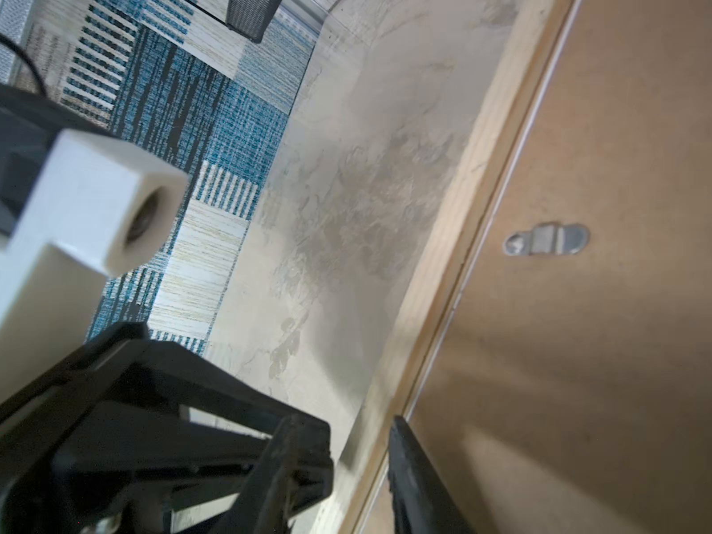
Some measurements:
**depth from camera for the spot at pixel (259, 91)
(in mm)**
551 millimetres

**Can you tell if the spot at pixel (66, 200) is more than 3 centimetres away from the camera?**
yes

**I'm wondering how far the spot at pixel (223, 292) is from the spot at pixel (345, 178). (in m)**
0.471 metres

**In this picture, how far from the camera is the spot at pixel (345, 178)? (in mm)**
248 millimetres

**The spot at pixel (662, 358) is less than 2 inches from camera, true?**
no

